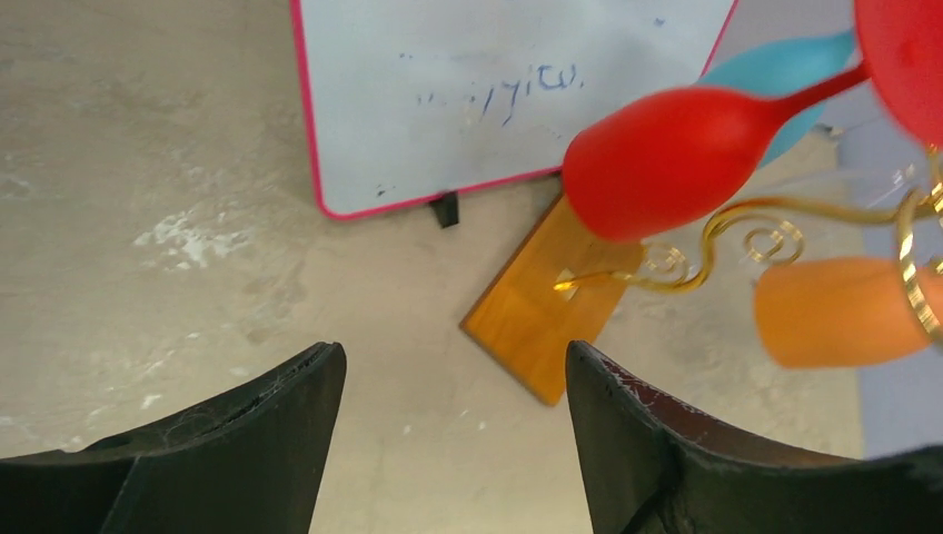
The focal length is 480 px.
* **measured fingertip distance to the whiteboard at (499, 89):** 29.4 cm
